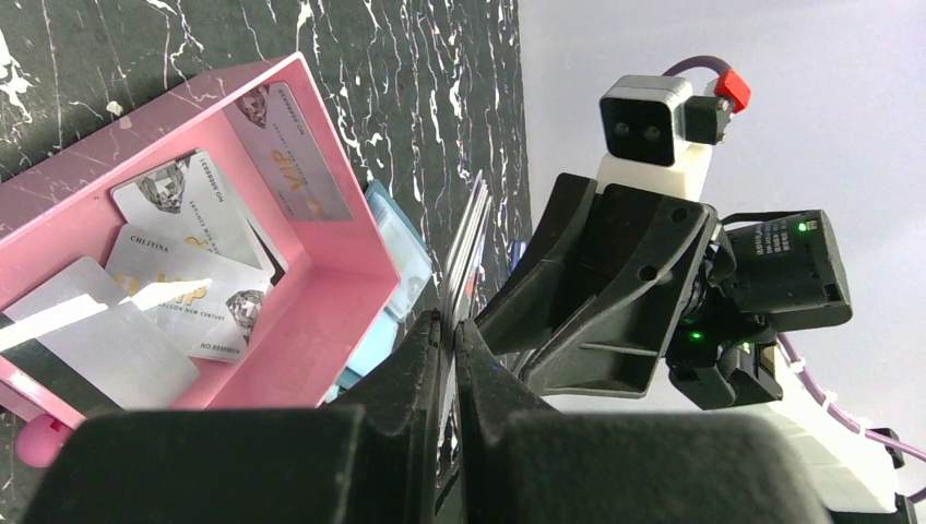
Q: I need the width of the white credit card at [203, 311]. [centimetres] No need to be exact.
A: 4 cm
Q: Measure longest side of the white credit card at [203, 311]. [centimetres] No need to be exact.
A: 8 cm
